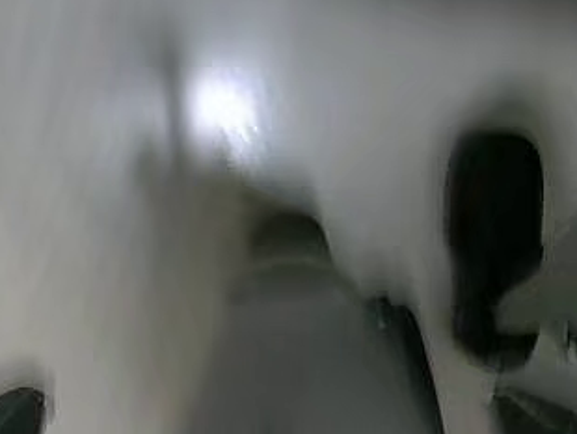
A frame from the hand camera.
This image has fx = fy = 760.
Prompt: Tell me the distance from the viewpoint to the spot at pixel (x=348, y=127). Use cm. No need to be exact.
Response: That's 60 cm.

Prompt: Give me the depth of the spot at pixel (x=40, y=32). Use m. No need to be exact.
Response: About 0.56 m from the camera.

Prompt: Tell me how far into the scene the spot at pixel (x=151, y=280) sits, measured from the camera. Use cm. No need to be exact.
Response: 59 cm, roughly.

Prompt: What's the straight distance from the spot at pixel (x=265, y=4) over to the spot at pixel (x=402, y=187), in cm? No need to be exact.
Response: 17 cm or so.

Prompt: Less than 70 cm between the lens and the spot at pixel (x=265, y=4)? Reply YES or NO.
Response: YES

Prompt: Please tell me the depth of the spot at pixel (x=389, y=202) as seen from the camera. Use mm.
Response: It's about 606 mm away.

